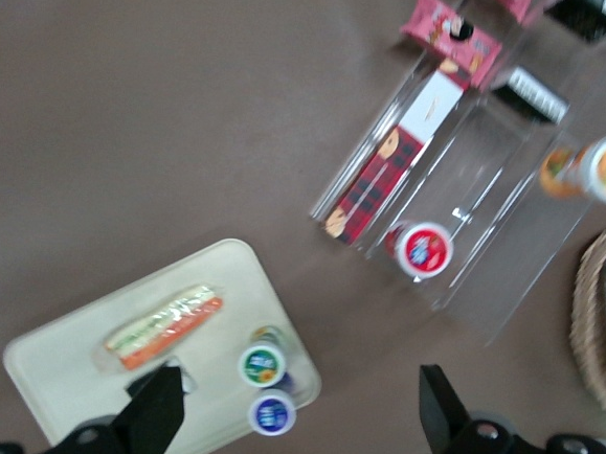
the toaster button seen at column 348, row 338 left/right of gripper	no toaster button visible
pixel of the sandwich	column 163, row 324
